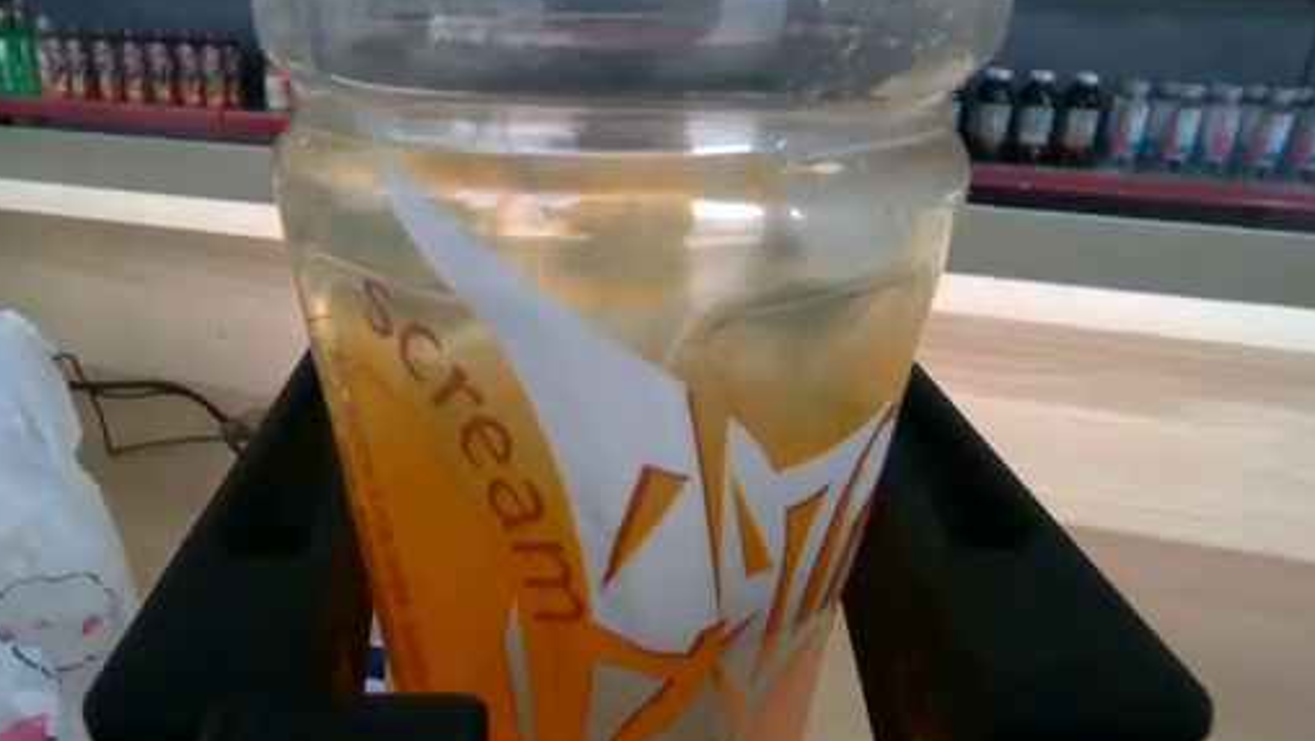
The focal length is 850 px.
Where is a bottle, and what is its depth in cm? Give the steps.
Location: (1036, 104)
Edges: (1032, 164), (1040, 71)
Size in pixels = sqrt((1040 - 1032)^2 + (164 - 71)^2) = 93 px
Real size ≈ 16.8 cm
Distance from the camera = focal length * real size / size in pixels = 850 * 16.8 / 93 = 153.5 cm
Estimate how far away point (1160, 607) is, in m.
0.426
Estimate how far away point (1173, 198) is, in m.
1.490
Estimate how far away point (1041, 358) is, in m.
0.455
